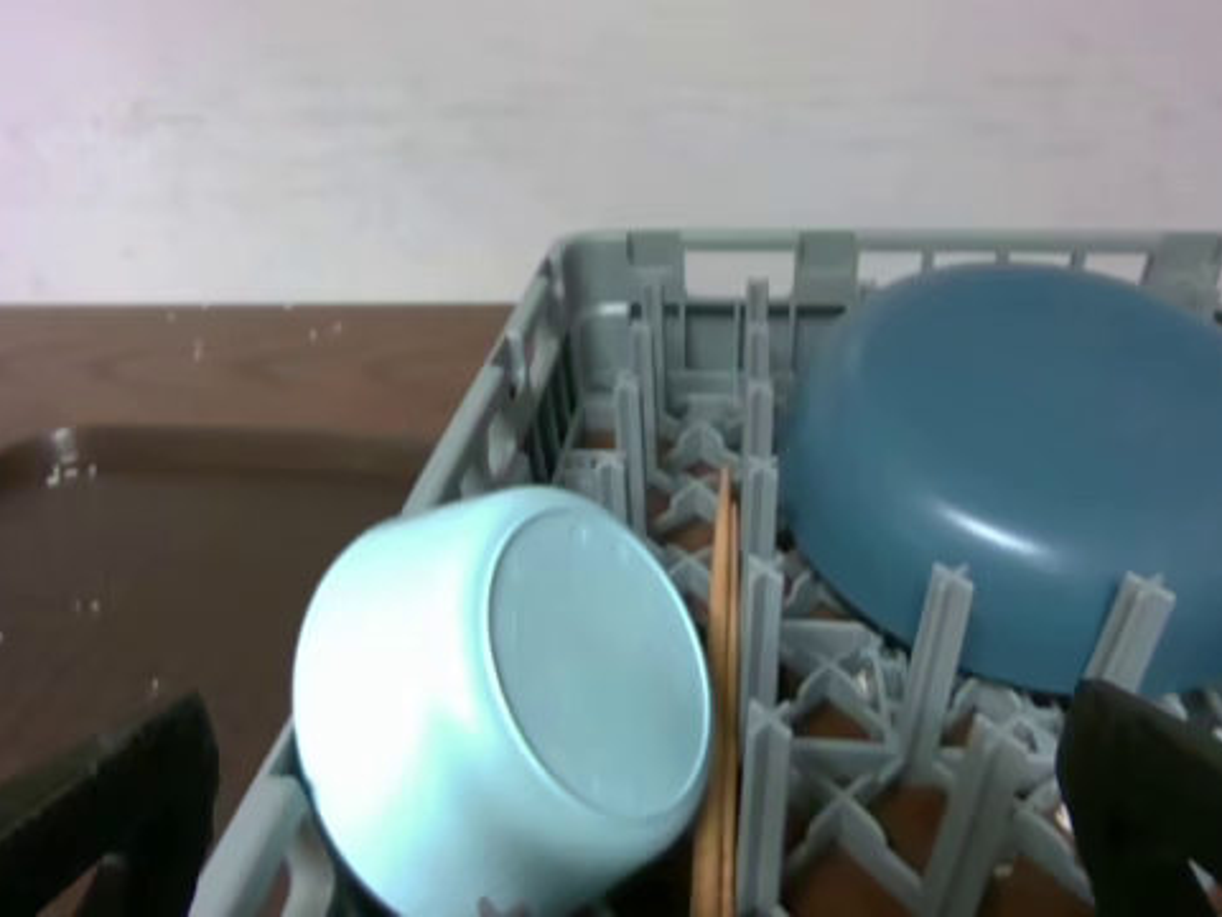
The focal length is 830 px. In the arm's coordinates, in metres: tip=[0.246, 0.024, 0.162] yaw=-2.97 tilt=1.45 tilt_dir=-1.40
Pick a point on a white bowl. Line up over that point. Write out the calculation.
White bowl: pixel (502, 701)
Spot straight below the gripper: below the image
Error right in the image ≈ -0.034 m
Error up in the image ≈ 0.062 m
Image right, in the arm's axes = (cos(yaw), sin(yaw)) = (cos(-2.97), sin(-2.97)) = (-0.985, -0.171)
Image up, in the arm's axes = (-sin(yaw), cos(yaw)) = (0.171, -0.985)
Move = error right · image right + error up · image up = -0.034 · (-0.985, -0.171) + 0.062 · (0.171, -0.985) = (0.044, -0.055) m
New position = tip + move = (0.246, 0.024) + (0.044, -0.055) = (0.290, -0.031) m
Length of the move = √(0.044² + (-0.055)²) = 0.070 m
Lined up before the move (within 0.02 m)? 0.070 ≥ 0.02, so no
